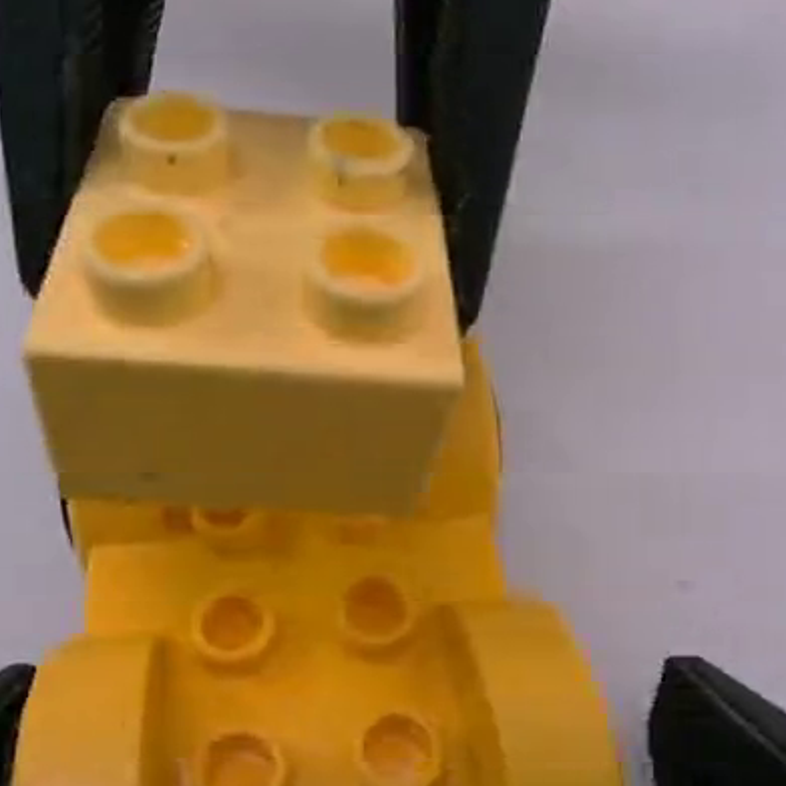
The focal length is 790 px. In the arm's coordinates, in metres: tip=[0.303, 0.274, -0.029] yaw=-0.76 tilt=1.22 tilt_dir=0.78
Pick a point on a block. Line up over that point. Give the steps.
Block: pixel (240, 425)
Spot straight below the gripper: (357, 706)
Offset right in the image ≈ -0.011 m
Offset up in the image ≈ 0.002 m
Image right, in the arm's axes = (cos(yaw), sin(yaw)) = (cos(-0.76), sin(-0.76)) = (0.725, -0.689)
Image up, in the arm's axes = (-sin(yaw), cos(yaw)) = (0.689, 0.725)
Move = offset right × image right + offset up × image up = -0.011 × (0.725, -0.689) + 0.002 × (0.689, 0.725) = (-0.007, 0.009) m
Goal = tip + move = (0.303, 0.274) + (-0.007, 0.009) = (0.296, 0.283) m
Distance to move = √((-0.007)² + 0.009²) = 0.011 m
Already lined up (within 0.02 m)? 0.011 < 0.02, so yes
